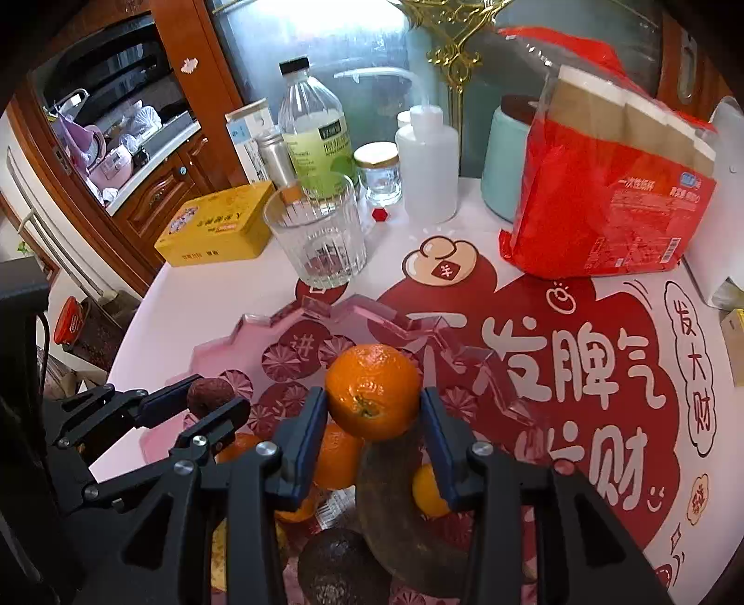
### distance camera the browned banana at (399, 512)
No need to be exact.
127 millimeters.

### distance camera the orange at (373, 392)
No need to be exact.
109 millimeters.

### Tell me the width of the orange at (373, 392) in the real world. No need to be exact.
40 millimeters.

